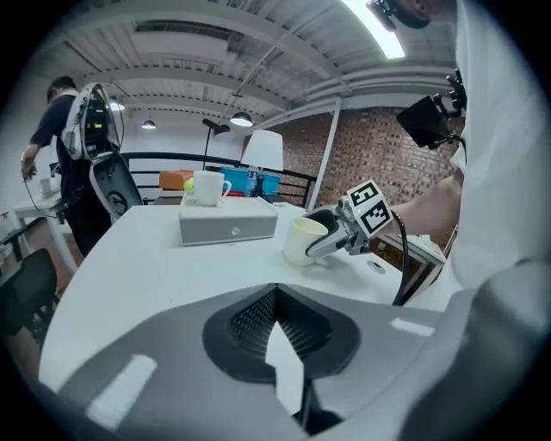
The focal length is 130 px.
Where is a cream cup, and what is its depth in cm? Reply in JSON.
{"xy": [304, 239], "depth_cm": 25.5}
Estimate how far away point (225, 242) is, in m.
0.304
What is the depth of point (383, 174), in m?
1.455
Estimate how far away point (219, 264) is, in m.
0.237
